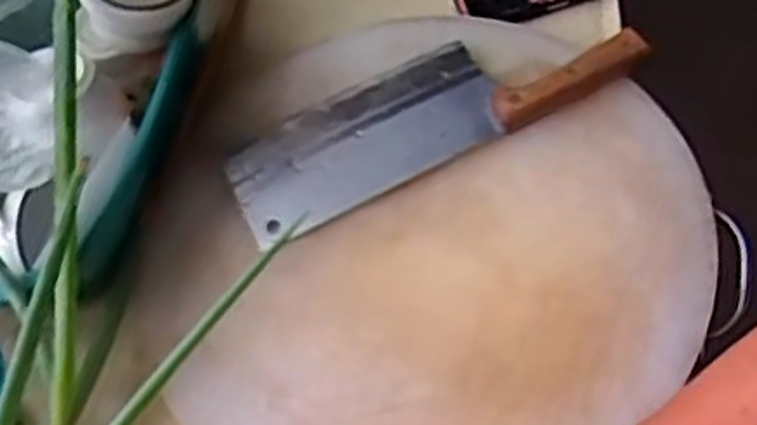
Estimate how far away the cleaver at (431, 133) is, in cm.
68.4
